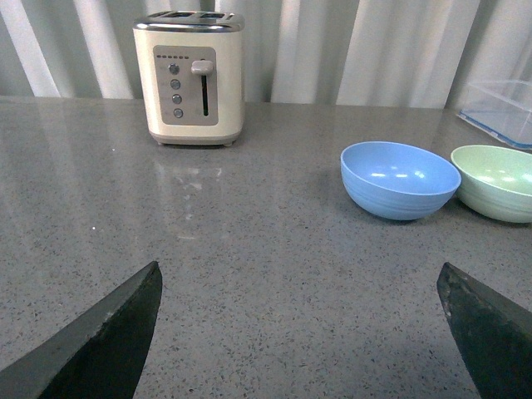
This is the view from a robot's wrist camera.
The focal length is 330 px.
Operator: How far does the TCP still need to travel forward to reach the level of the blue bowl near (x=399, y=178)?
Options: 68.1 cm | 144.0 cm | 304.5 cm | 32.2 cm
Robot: 32.2 cm
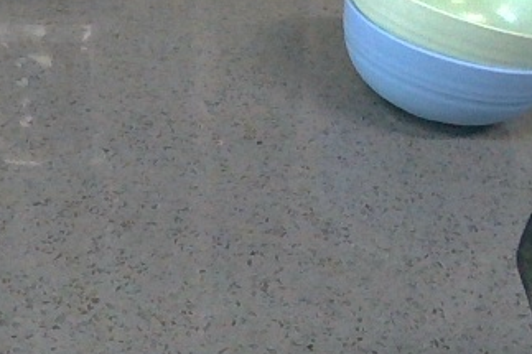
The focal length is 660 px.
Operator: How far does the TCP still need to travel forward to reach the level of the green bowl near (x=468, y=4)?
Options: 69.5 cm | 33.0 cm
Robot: 33.0 cm
